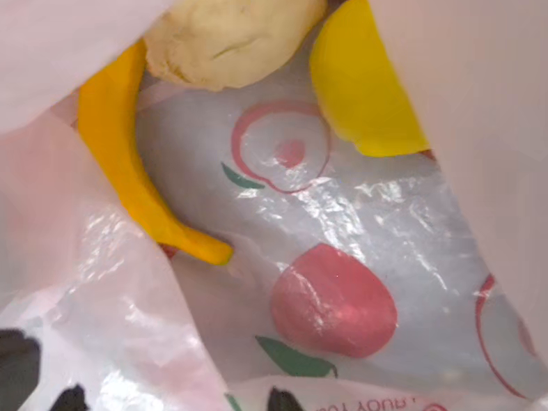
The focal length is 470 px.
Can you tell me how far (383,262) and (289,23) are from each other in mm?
119

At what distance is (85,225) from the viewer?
0.15 meters

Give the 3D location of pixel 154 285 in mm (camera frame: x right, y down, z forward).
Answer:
(-41, 25, 158)

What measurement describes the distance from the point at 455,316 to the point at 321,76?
127mm

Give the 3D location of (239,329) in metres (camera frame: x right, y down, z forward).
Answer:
(-0.020, 0.059, 0.250)

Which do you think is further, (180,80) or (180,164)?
(180,164)

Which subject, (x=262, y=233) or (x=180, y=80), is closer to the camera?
(x=180, y=80)

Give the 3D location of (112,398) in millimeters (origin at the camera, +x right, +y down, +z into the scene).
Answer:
(-57, 62, 162)

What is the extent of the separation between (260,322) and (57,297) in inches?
4.70

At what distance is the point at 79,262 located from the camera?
0.15 m

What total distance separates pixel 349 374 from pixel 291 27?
0.15 m

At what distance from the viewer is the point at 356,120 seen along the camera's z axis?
19.2cm

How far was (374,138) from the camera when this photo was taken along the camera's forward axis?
0.20m

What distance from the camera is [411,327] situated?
0.815ft

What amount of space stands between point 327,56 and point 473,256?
117 millimetres

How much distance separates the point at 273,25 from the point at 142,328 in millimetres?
119

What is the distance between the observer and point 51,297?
152mm

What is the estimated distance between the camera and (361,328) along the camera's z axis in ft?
0.80

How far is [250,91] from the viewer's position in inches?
9.47

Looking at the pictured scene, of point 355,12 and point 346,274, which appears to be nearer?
point 355,12

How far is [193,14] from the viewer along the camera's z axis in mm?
178
